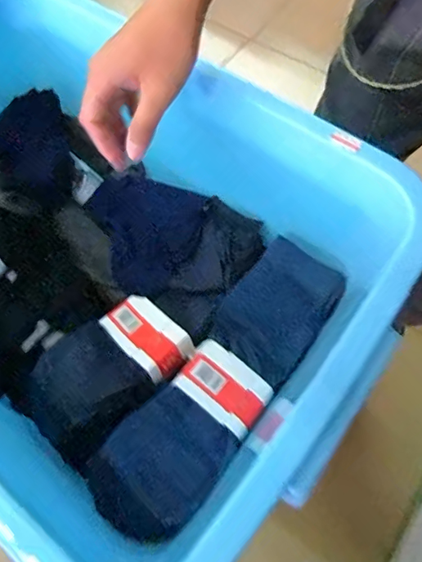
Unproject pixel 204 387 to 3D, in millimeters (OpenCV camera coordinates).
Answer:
(-9, 98, 463)

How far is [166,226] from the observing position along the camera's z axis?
0.561 metres

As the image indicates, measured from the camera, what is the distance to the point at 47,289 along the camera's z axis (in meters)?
0.541

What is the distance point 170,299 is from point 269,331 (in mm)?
117

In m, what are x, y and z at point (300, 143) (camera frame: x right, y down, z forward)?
(0.076, -0.123, 0.421)

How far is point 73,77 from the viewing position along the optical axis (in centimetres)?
55.9

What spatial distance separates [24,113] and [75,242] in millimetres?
165

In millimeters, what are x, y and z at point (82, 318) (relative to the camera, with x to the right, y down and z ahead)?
(-150, 41, 538)

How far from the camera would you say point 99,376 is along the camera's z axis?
1.691 feet

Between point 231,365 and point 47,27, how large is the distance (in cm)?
43.1

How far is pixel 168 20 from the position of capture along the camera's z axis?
0.328 meters

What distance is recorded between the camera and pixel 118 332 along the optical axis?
1.676ft

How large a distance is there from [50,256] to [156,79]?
0.281 metres

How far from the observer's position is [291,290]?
49.5 cm

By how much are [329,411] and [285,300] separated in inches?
7.69

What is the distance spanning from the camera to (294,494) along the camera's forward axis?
29.2 centimetres

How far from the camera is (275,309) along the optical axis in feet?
1.636

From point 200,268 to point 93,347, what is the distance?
149mm
